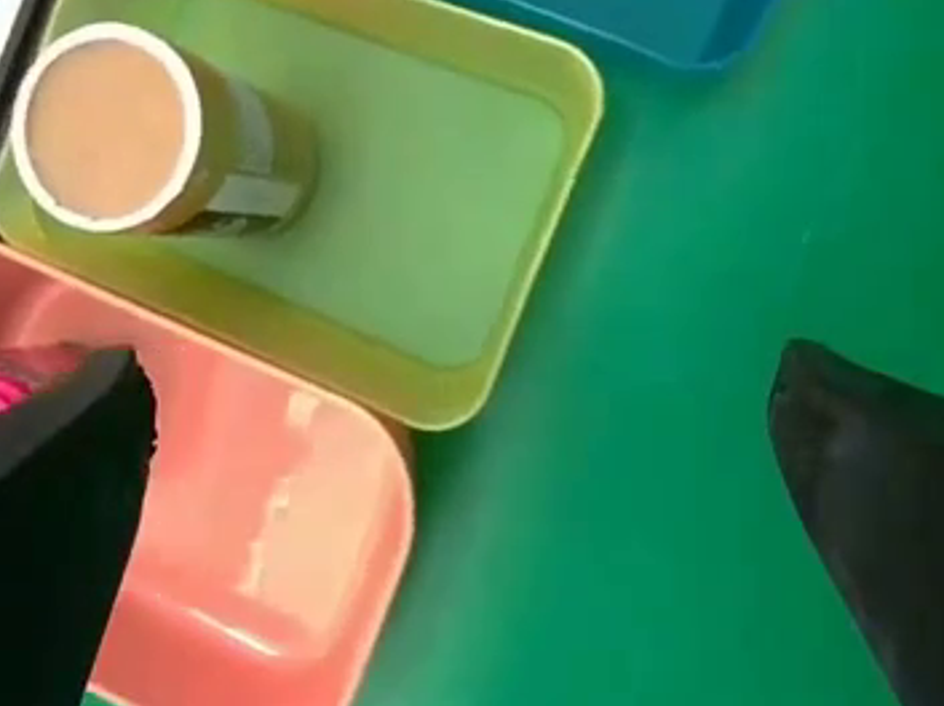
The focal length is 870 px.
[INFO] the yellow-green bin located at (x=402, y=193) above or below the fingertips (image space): above
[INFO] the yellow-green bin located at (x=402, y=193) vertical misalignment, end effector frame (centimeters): down 4
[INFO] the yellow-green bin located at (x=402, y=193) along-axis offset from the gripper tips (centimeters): 22
